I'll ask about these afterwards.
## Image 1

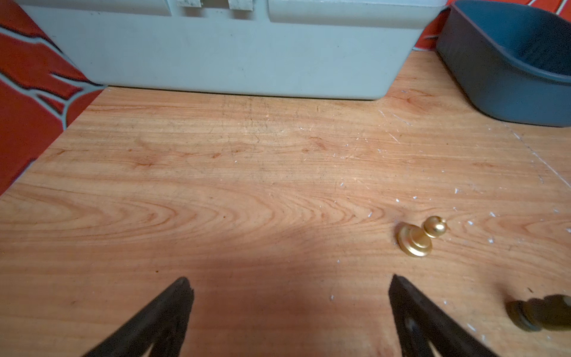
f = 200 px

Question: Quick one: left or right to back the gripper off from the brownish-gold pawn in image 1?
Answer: left

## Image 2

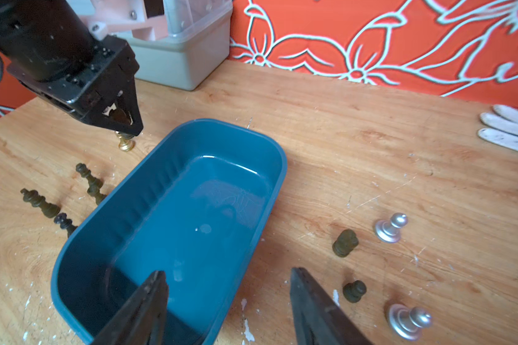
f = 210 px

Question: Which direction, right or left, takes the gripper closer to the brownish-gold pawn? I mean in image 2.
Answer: right

